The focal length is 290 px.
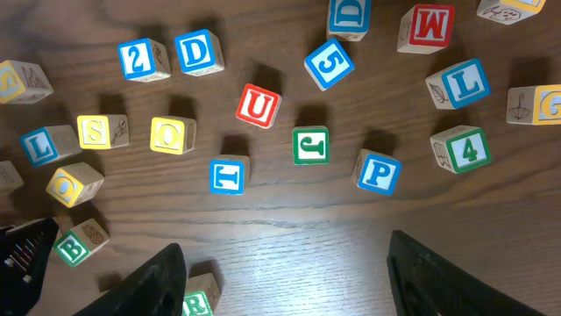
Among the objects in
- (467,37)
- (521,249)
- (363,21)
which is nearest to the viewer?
(363,21)

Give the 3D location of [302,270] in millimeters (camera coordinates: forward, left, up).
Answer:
(292, -26, -117)

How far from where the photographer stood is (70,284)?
32.1 centimetres

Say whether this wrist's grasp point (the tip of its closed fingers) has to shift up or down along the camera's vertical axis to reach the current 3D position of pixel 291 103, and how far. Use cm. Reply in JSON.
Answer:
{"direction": "up", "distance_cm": 8.4}

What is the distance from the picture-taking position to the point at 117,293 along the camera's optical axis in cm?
6.5

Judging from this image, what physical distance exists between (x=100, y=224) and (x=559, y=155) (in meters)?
0.450

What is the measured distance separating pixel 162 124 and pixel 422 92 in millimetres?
231

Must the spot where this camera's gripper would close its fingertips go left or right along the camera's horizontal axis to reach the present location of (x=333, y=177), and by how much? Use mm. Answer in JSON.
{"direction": "right", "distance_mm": 53}

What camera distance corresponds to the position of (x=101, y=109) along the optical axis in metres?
0.282

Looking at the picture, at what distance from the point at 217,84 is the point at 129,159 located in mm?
120

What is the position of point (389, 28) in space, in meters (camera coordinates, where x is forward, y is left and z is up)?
(0.245, -0.097, 0.111)

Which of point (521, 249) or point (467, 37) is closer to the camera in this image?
point (467, 37)

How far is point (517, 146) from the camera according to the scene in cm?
25.1

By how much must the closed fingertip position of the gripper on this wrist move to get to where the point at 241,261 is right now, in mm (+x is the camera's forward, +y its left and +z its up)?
(201, 38, -74)

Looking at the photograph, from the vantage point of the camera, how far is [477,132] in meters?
0.225

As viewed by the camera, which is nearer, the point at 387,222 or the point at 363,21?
the point at 363,21

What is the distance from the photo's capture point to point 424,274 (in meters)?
0.069

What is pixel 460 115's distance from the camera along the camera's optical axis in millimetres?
252

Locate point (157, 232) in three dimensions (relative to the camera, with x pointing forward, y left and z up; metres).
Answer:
(0.299, 0.127, -0.080)

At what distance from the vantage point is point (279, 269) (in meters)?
0.294

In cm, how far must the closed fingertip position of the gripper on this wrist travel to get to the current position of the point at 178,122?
18.5

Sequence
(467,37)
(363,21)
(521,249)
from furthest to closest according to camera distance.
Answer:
(521,249)
(467,37)
(363,21)

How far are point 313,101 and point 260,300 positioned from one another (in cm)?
21.4

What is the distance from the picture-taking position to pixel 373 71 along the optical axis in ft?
0.829

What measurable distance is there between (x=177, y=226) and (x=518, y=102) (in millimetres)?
332

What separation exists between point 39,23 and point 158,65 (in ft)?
0.458

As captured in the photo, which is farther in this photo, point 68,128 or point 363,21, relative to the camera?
point 68,128
